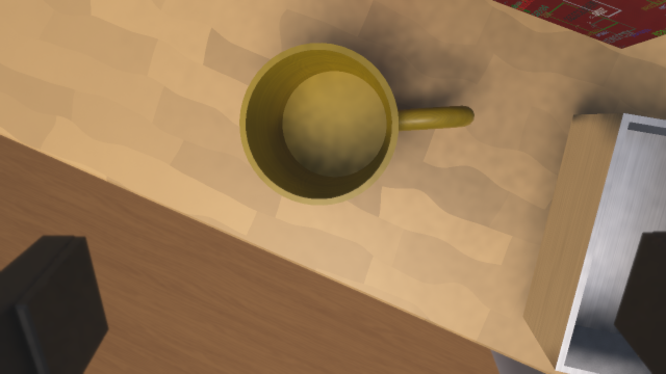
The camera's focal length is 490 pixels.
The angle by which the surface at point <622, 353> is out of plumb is 0°.
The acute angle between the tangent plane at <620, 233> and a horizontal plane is 0°.
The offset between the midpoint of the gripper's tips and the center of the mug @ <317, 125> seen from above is 0.044 m.
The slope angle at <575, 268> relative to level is 90°.
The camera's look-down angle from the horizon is 79°.
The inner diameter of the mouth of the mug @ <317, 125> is 0.067 m.
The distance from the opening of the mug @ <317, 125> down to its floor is 0.054 m.
